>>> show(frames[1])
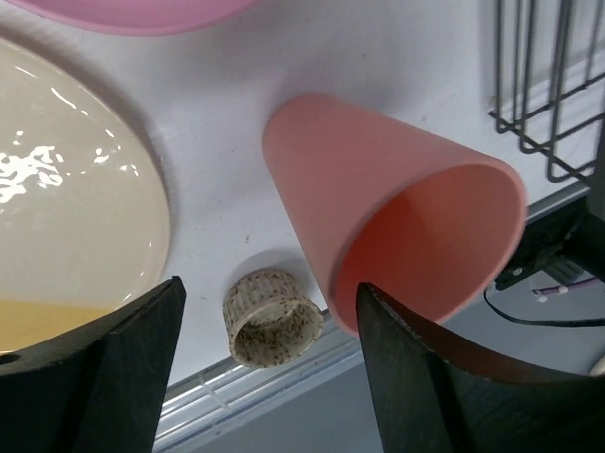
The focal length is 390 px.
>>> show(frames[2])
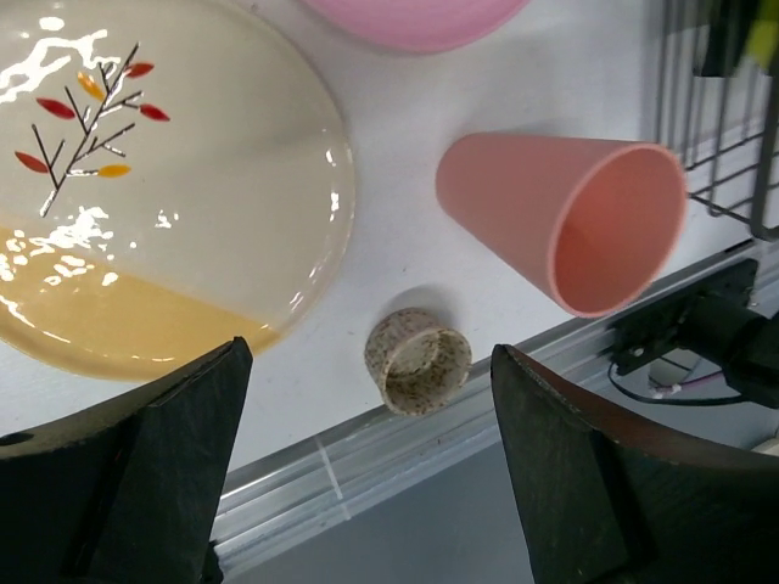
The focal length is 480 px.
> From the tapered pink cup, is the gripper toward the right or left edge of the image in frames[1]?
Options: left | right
left
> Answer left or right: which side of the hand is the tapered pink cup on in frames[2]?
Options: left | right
right
